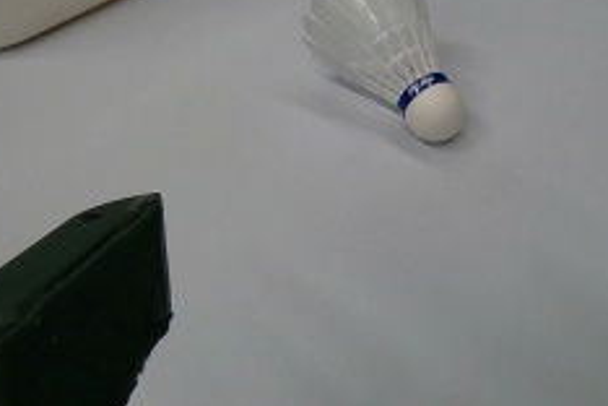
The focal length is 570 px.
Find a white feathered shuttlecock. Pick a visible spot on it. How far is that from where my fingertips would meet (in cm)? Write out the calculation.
Where the fingertips would meet: pixel (430, 202), depth ≈ 11.2 cm
White feathered shuttlecock: pixel (388, 53), depth ≈ 23.8 cm
Forward = object depth − fingertip depth = 23.8 − 11.2 = 12.6 cm
Right of the fingertips ≈ -0.8 cm
Down from the fingertips ≈ -5.5 cm
Straight-line distance = √(forward² + right² + down²) = √(12.6² + (-0.8)² + (-5.5)²) = 13.8 cm
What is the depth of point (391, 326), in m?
0.18
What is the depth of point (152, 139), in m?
0.26
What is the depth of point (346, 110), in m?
0.26
